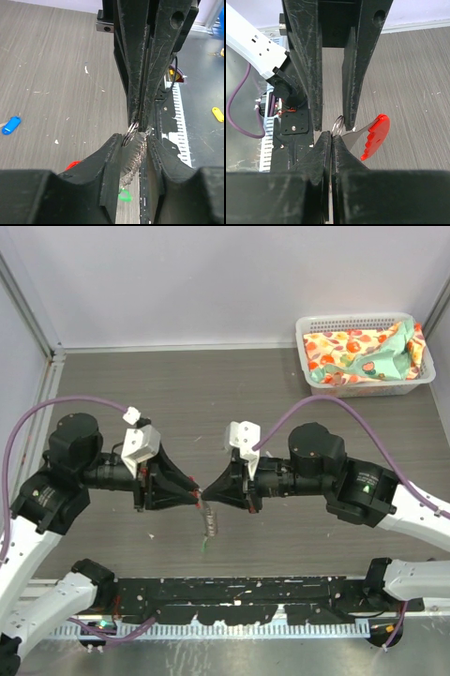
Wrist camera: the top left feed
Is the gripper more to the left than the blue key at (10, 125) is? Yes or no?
No
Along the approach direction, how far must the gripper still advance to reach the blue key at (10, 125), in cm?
19.0
